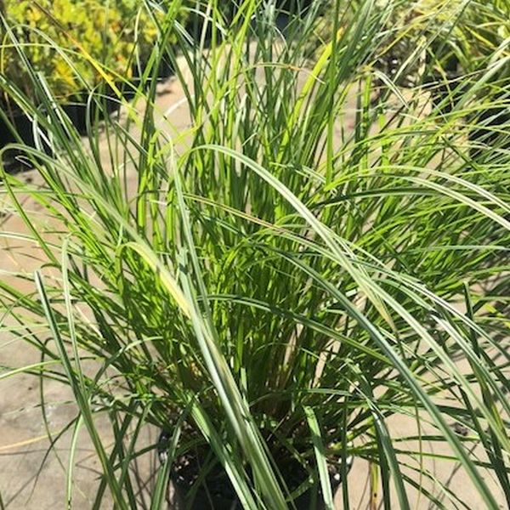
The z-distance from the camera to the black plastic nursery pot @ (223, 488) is 98.5 cm.
